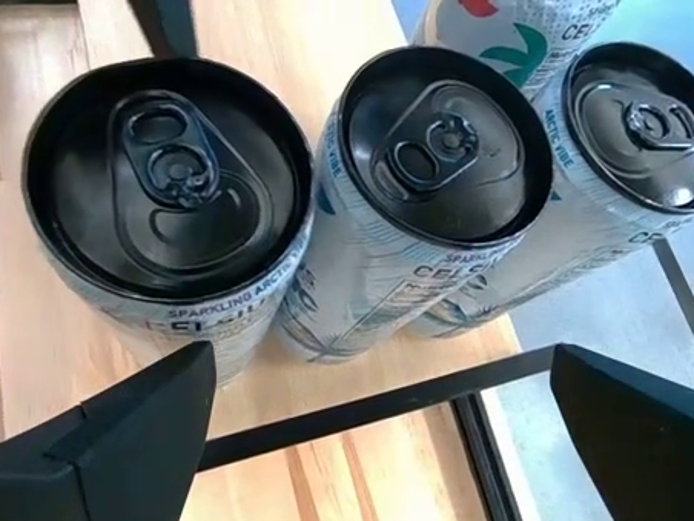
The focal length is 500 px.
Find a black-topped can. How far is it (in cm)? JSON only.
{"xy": [166, 177], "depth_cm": 9.5}
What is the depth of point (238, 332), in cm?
12.0
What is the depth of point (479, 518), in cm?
38.5
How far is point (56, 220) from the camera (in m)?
0.090
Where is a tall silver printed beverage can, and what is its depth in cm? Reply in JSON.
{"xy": [433, 162], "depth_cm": 11.1}
